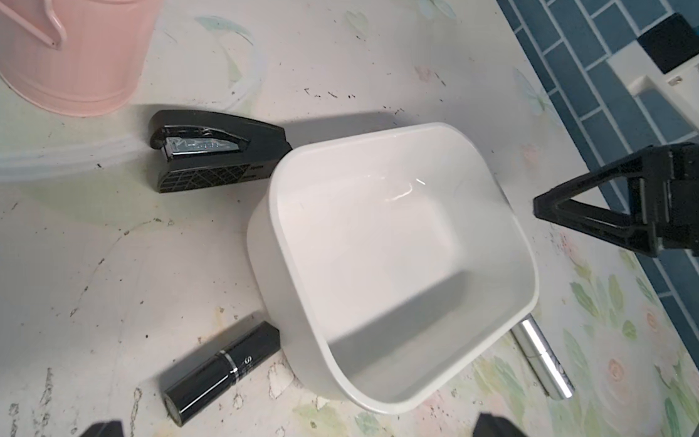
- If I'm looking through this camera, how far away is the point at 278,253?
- 24.8 cm.
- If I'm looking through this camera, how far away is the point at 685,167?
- 29.0 cm.
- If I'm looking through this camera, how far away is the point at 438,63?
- 56.4 cm.
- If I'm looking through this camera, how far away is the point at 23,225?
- 21.9 cm.
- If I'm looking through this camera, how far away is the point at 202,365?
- 24.7 cm.
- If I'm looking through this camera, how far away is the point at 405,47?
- 53.0 cm.
